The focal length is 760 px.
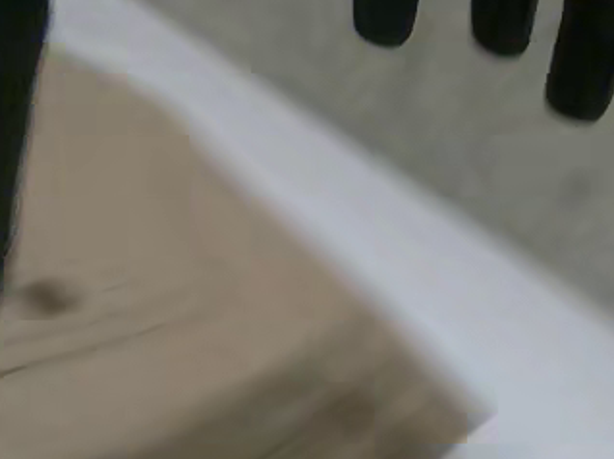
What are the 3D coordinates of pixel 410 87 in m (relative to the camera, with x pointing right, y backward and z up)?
(0.086, -0.630, 0.116)

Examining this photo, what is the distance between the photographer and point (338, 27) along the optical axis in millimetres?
655

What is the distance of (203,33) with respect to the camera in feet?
2.382

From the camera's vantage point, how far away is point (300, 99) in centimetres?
68.3

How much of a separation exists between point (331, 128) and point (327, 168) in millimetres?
69

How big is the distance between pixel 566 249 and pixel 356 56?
237 millimetres

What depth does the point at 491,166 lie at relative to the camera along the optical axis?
0.604 meters

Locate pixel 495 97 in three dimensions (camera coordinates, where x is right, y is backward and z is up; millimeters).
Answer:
(148, -594, 103)

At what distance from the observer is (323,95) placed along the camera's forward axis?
26.46 inches

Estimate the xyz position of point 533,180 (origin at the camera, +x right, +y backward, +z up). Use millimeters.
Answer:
(178, -588, 39)

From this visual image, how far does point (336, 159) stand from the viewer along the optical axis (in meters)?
0.631

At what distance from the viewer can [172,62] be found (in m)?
0.671

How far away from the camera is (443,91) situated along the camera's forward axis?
0.615 m

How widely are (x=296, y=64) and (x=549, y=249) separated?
10.70 inches

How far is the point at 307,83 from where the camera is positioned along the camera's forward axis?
67.8 centimetres
